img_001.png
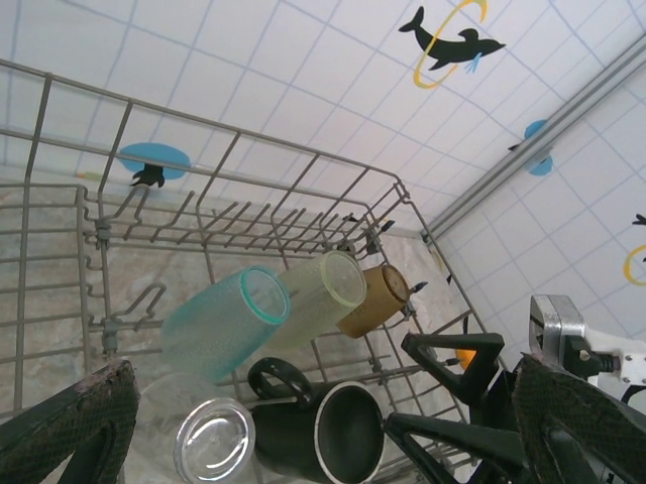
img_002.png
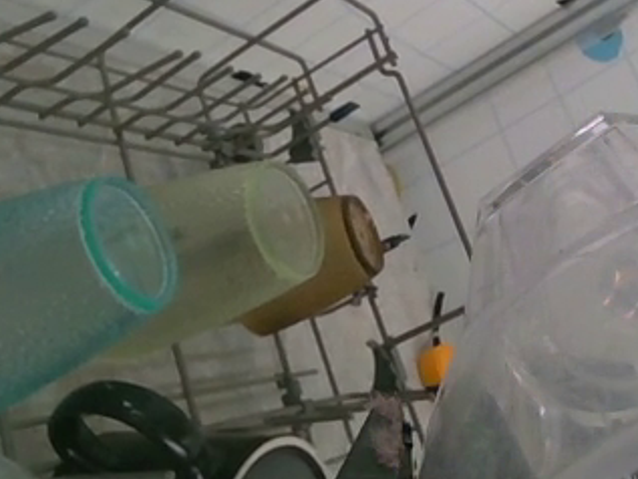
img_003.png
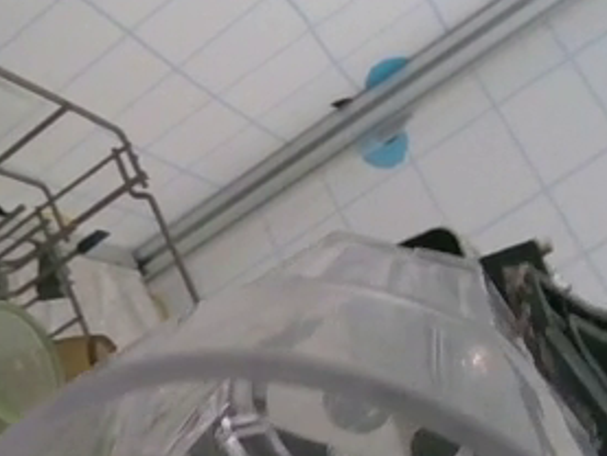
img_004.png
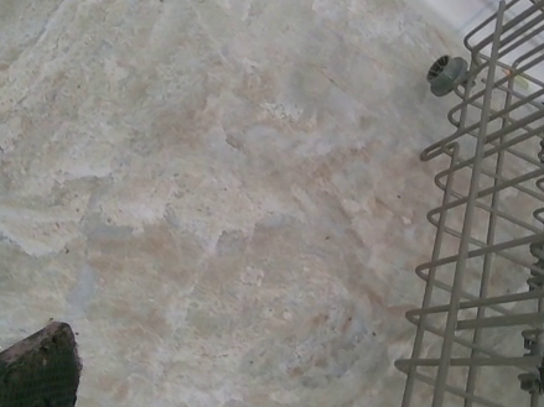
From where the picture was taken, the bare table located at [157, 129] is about 288 millimeters away.
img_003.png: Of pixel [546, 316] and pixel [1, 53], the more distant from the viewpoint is pixel [1, 53].
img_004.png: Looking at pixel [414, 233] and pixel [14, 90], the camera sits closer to pixel [14, 90].
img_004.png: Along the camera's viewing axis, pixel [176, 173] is 284 millimeters out.
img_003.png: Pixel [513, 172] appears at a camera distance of 837 millimeters.
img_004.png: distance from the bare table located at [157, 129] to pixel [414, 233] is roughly 195 millimeters
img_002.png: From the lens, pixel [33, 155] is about 483 millimeters away.
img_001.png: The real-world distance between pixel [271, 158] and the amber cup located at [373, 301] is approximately 272 millimeters.
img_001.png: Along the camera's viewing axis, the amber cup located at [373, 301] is 442 millimeters out.
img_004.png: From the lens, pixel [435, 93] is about 398 millimeters away.
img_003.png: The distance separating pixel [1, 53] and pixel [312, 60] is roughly 296 millimeters.
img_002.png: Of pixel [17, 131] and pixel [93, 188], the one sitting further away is pixel [17, 131].
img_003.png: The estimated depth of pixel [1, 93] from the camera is 604 millimeters.
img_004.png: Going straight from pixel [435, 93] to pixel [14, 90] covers 308 millimeters.
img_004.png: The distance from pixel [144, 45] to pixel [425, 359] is 268 millimeters.
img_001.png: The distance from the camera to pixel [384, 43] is 490 millimeters.
